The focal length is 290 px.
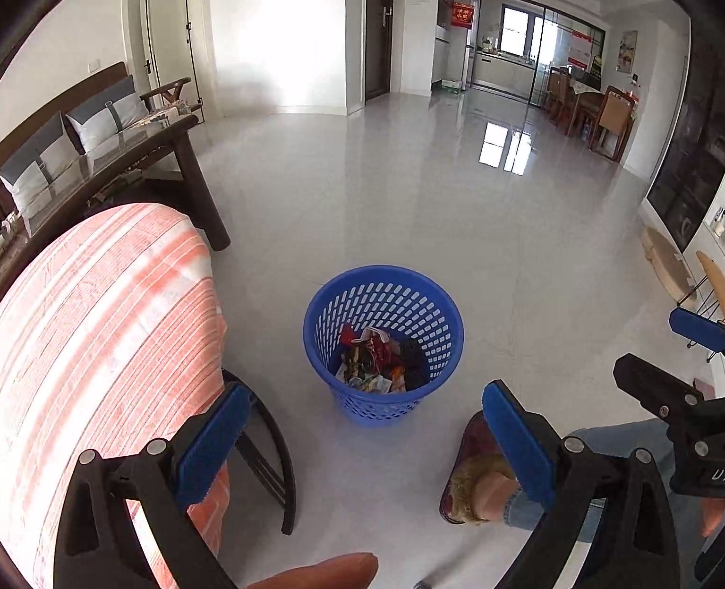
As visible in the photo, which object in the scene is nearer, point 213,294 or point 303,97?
point 213,294

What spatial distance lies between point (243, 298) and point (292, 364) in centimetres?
27.2

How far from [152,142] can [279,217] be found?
592mm

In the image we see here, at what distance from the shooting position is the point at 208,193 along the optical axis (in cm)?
79.8

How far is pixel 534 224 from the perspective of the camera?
1.082 m

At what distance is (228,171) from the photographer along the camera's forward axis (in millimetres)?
1388

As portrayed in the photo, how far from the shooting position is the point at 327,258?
90.5cm

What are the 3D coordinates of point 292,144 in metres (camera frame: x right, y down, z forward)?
(-0.438, -0.934, 1.595)

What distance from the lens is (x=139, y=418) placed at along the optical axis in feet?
0.445

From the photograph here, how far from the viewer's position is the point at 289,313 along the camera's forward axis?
0.766 metres

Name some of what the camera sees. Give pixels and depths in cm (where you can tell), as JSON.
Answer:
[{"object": "orange-and-white striped cloth", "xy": [98, 350]}, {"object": "blue perforated plastic basket", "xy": [384, 343], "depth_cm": 58.6}]

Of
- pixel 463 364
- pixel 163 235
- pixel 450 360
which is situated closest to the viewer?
pixel 163 235

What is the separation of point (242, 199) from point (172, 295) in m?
1.115

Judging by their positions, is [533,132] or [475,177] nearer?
[475,177]

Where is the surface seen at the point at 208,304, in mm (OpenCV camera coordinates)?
(-120, 7, 202)

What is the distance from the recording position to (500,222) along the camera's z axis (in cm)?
107.1

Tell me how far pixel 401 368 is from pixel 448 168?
47.04 inches

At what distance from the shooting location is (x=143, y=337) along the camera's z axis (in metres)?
0.177
